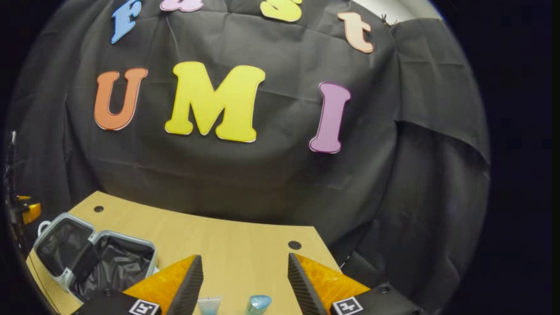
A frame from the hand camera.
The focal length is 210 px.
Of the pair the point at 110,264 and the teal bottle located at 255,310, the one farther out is the point at 110,264.
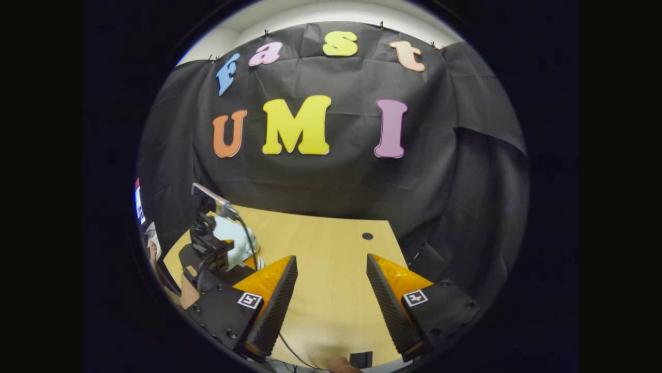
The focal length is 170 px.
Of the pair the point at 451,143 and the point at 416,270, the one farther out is the point at 416,270.
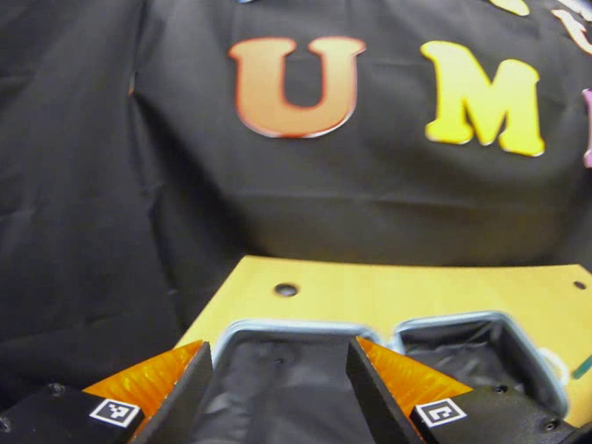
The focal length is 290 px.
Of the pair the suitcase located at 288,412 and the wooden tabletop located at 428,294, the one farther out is the wooden tabletop.
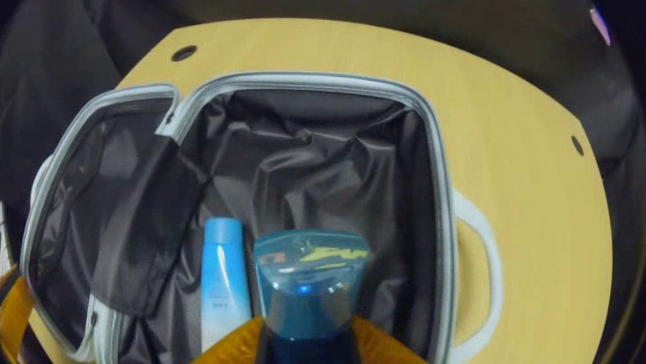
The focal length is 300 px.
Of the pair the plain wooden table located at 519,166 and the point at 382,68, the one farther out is the point at 382,68.
